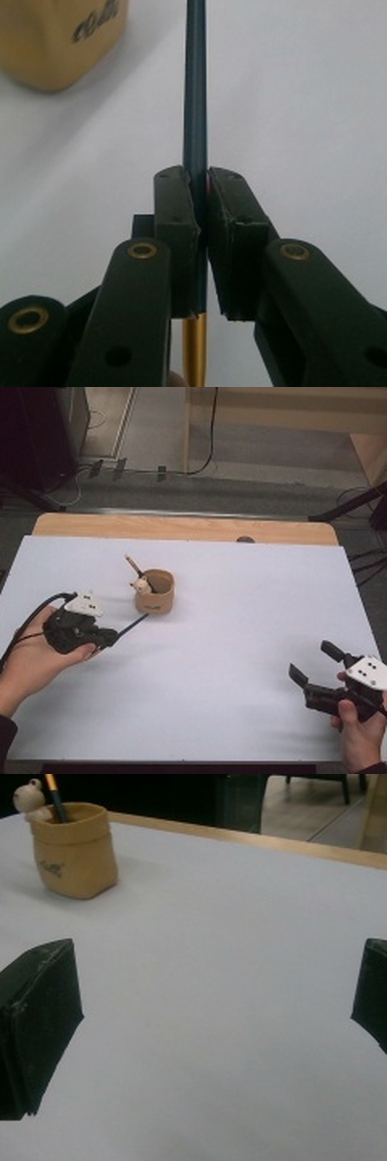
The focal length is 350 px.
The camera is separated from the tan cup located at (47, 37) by 144 mm.
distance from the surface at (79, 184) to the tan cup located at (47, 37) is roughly 66 mm
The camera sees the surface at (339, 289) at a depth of 65 mm.
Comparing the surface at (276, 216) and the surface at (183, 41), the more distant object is the surface at (183, 41).
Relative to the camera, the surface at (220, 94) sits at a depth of 191 mm.
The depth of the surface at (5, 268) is 145 mm.
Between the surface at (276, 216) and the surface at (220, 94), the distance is 72 mm.
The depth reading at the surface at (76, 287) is 147 mm.
